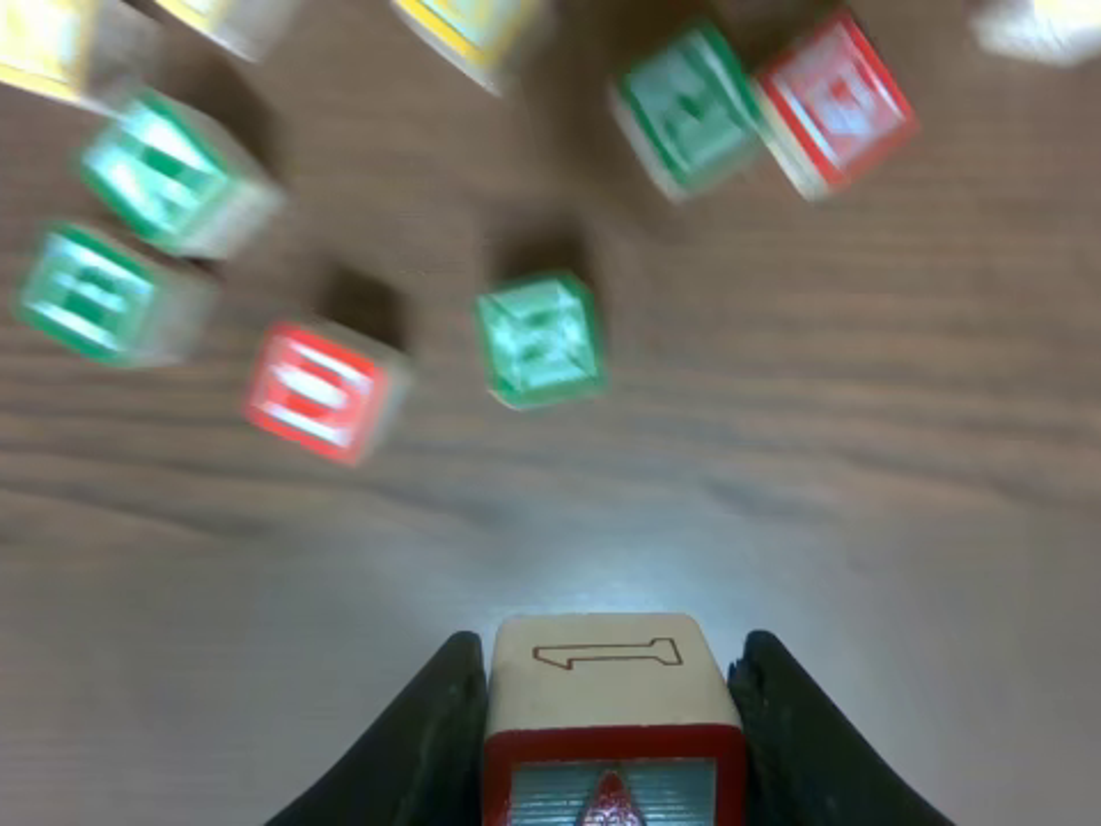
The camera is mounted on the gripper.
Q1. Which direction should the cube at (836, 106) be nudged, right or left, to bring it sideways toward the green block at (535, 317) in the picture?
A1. Left

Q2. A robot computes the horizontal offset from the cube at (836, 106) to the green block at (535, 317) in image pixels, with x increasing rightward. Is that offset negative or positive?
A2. Negative

